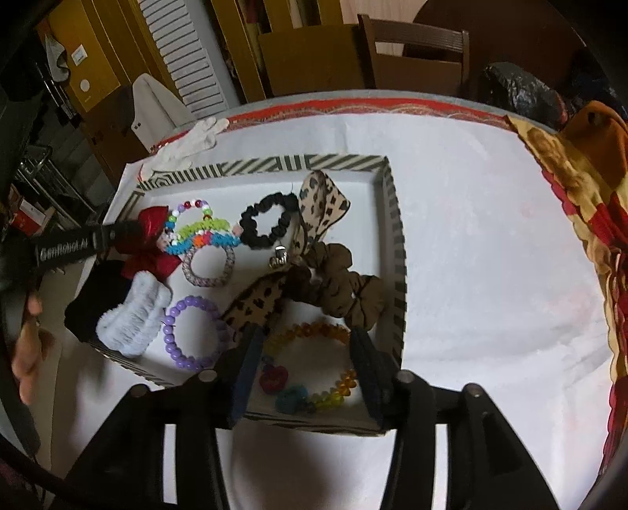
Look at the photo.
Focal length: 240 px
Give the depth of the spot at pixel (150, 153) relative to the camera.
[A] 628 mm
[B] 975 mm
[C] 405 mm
C
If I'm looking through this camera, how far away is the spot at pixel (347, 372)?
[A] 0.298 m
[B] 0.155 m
B
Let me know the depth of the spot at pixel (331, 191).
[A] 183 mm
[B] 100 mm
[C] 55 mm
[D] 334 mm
A
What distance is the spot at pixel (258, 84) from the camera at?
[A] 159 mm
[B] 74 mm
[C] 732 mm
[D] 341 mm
C
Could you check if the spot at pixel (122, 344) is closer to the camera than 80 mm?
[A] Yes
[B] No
B
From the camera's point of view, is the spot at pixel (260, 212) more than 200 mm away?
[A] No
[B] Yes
B
